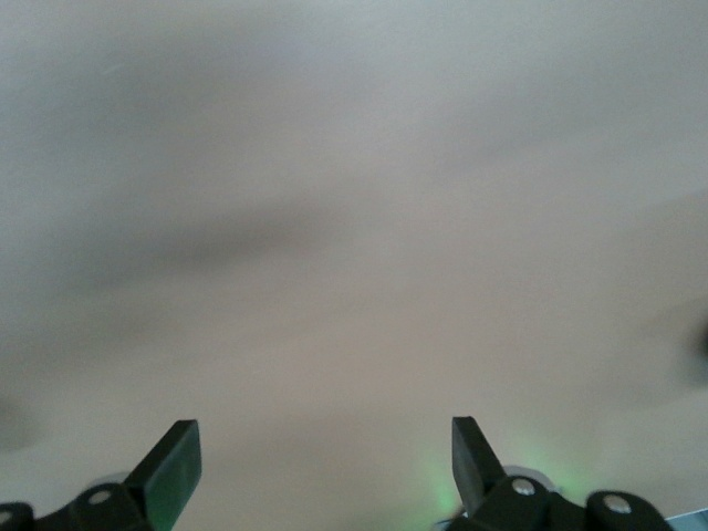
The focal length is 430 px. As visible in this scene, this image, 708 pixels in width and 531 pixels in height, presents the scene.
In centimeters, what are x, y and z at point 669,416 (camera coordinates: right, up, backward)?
(41.3, -19.7, -56.0)

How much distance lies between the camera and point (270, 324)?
1.274 feet

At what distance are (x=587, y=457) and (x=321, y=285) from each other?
481 mm

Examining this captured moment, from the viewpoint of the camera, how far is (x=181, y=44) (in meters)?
0.262

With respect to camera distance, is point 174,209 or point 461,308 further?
point 461,308

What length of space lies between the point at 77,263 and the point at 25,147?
3.61 inches

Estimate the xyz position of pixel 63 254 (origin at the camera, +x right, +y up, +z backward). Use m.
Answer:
(-0.225, 0.009, -0.326)

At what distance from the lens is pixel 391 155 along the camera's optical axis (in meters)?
0.318

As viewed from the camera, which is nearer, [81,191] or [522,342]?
[81,191]

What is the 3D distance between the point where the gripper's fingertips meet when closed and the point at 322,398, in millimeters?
299

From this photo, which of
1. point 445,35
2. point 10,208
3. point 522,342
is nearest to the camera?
point 445,35

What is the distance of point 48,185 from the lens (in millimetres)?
297

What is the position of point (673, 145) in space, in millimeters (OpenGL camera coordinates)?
(257, 99, -344)

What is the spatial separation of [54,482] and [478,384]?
0.480 metres

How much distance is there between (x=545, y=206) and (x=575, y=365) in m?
0.218

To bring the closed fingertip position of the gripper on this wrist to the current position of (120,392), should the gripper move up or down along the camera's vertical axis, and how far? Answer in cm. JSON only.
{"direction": "down", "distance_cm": 6.1}

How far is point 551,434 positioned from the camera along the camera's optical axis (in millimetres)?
546

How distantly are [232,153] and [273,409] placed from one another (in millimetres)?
275

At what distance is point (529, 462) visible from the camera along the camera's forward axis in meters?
0.576

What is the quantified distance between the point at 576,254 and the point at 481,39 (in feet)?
0.703

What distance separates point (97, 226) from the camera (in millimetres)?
317

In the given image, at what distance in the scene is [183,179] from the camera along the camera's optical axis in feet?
1.007

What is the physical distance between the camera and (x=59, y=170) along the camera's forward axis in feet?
0.960

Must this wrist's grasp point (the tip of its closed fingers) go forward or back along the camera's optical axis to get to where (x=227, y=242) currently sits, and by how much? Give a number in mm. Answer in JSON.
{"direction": "forward", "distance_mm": 175}

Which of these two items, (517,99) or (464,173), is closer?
(517,99)

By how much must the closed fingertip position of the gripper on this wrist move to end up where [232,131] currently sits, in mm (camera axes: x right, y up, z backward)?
(-74, 153, -130)

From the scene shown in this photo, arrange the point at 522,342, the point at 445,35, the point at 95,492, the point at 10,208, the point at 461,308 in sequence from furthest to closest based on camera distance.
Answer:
the point at 522,342
the point at 461,308
the point at 10,208
the point at 445,35
the point at 95,492
